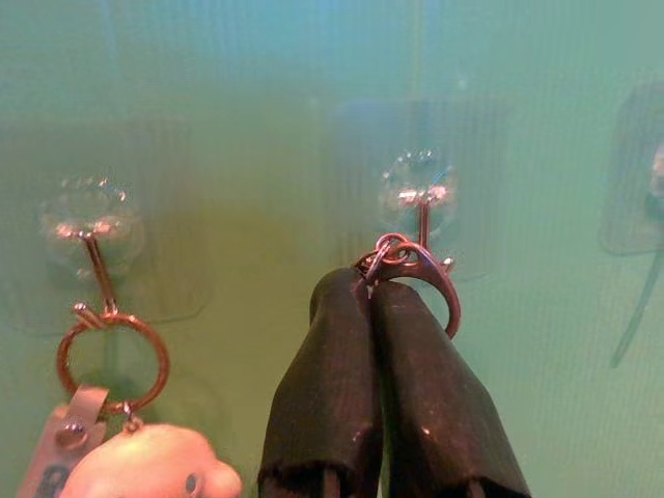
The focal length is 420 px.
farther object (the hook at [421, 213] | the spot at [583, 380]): the spot at [583, 380]
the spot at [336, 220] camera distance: 119 mm
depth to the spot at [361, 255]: 123 mm
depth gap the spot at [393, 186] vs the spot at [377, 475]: 58 mm
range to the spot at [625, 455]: 167 mm
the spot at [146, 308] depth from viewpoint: 118 mm
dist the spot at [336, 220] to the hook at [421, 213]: 25 mm
